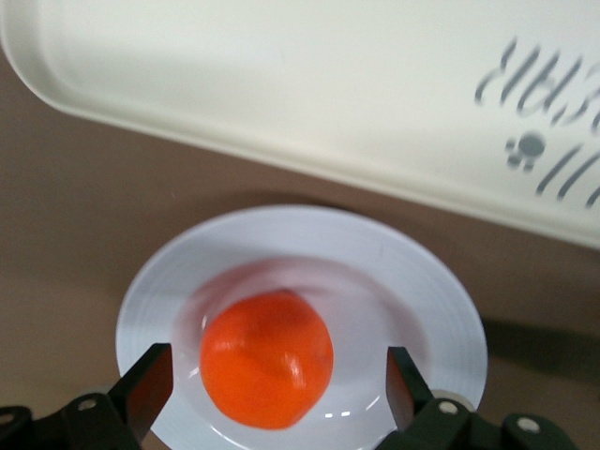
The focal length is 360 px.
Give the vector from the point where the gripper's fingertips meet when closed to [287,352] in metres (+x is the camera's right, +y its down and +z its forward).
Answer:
(0.002, 0.007, 0.037)

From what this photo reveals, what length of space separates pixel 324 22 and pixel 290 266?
0.424 ft

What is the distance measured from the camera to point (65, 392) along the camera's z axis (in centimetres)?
28.3

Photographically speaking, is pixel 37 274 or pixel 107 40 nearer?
pixel 107 40

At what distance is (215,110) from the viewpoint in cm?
19.2

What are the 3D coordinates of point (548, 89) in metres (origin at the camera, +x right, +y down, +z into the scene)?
(0.119, -0.068, 0.174)

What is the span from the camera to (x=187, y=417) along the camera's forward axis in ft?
0.836

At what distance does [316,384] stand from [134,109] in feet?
0.603

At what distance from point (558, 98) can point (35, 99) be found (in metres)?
0.274

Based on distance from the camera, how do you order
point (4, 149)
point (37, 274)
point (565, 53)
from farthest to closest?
point (37, 274) > point (4, 149) > point (565, 53)

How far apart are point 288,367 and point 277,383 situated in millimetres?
11

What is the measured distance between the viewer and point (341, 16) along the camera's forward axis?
17.2 cm

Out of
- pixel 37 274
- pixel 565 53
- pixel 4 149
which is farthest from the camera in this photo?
pixel 37 274

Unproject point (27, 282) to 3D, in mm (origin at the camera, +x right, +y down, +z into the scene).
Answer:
(-188, 37, 246)

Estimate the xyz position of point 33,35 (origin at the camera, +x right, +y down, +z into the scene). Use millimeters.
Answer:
(-136, -98, 182)

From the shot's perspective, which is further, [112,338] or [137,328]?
[112,338]

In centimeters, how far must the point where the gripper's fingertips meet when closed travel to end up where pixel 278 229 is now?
7.0

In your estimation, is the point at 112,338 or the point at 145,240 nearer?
the point at 145,240

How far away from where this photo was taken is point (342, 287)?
0.222 metres

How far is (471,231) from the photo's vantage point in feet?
0.696

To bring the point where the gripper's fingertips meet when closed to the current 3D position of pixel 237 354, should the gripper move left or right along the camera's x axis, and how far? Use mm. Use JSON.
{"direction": "left", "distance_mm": 25}

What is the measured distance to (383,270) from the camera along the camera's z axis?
0.206 meters

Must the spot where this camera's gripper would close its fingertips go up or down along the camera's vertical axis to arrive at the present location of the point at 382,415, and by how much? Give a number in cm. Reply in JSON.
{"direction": "down", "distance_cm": 6.9}

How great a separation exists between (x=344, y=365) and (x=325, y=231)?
0.107 meters

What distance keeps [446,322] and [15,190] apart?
27.2cm

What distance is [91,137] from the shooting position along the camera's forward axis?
0.205 metres

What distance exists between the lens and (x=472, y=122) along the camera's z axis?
0.185 metres
